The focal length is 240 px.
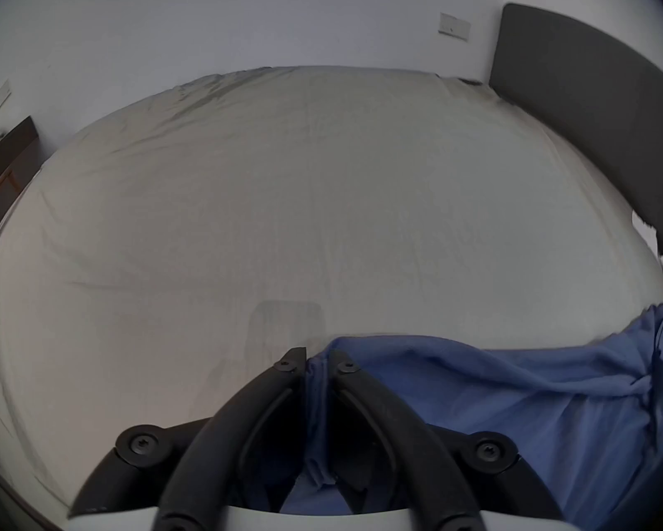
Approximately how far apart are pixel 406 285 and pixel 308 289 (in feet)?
0.234

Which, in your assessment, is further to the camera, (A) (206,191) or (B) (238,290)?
(A) (206,191)

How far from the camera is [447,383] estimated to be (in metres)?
0.128

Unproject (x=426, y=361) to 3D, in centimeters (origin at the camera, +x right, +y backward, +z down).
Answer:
(6.0, -13.6, 6.2)

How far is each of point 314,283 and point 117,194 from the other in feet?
1.002

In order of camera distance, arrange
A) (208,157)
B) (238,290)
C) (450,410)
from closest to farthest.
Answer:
(450,410) → (238,290) → (208,157)

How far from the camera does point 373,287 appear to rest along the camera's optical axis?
0.549 ft

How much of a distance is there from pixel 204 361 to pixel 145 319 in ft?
0.207

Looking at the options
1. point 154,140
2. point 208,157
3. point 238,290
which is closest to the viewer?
point 238,290

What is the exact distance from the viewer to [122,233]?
18.5 centimetres

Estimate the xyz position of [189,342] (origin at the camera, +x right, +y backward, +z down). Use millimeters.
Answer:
(-95, -136, 54)

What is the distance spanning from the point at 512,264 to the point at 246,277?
23.5cm

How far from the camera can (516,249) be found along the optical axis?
0.635ft

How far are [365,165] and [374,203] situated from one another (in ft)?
0.219

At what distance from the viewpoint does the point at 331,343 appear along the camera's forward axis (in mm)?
141

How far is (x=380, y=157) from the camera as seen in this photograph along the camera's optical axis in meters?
0.268

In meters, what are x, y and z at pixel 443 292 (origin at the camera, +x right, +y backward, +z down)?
(0.084, -0.167, 0.021)

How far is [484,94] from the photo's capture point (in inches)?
24.65

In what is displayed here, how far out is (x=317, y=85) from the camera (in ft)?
1.540

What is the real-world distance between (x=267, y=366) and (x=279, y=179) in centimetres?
18.4

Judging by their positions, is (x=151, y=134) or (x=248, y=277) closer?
(x=248, y=277)

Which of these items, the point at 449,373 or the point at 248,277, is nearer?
the point at 449,373

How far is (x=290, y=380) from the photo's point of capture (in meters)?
0.082
